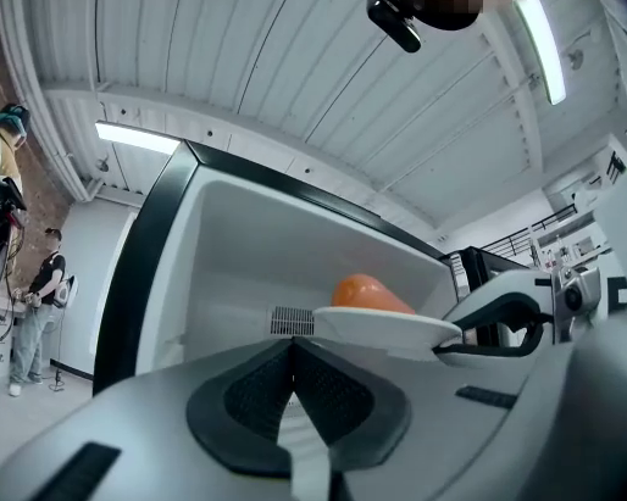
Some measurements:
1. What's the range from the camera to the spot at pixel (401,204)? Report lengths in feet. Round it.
8
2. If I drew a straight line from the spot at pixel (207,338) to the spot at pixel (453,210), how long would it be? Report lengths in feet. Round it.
12
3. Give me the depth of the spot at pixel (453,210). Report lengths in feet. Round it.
9
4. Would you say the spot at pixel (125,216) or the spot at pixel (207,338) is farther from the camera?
spot at pixel (125,216)
